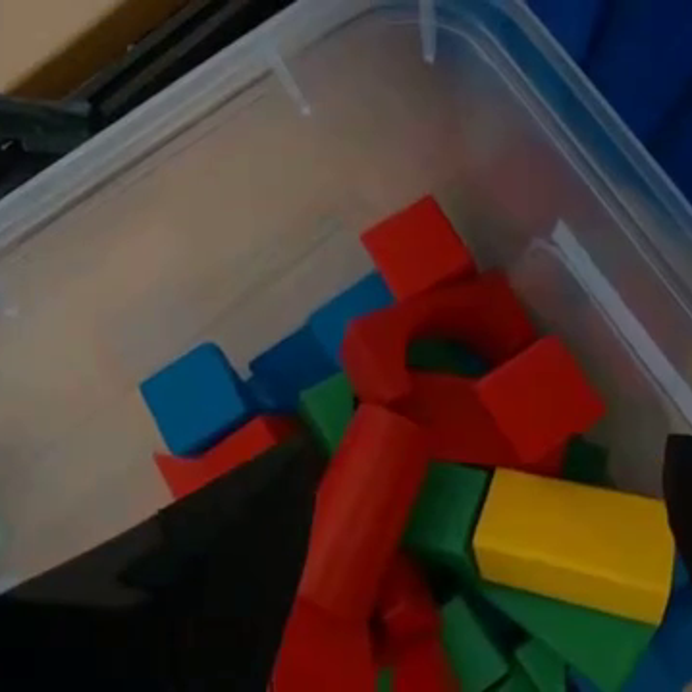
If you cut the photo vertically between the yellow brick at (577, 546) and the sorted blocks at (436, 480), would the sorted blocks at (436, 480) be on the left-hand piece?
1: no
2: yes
2
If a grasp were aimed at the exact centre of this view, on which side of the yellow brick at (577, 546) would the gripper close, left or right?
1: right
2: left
2
